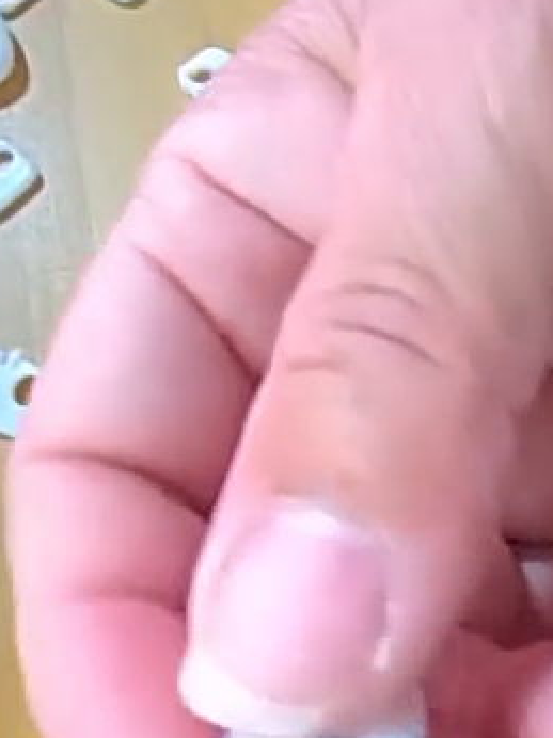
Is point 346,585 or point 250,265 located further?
point 250,265

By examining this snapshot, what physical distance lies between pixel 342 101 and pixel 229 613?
5.2 cm

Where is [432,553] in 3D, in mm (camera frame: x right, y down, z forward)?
(12, 14, 95)

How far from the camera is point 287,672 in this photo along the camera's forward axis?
3.68 inches

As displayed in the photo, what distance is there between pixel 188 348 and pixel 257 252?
0.038 ft

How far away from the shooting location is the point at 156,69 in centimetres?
23.6

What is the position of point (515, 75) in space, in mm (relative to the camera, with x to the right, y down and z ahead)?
(20, -24, 100)

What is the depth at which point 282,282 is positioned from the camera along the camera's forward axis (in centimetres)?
12.2

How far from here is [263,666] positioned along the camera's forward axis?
94 mm

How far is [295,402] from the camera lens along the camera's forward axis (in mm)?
100

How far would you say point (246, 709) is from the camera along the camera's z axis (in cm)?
9.3

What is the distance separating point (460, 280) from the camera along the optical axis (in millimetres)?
97

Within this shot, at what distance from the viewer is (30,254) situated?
0.732 feet

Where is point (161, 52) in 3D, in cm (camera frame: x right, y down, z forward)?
(-2.3, -6.2, 23.7)

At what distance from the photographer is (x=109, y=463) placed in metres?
0.118

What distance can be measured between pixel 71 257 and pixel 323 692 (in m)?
0.141

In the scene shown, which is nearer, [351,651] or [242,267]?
[351,651]

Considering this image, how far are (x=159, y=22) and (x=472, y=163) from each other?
15.6 cm
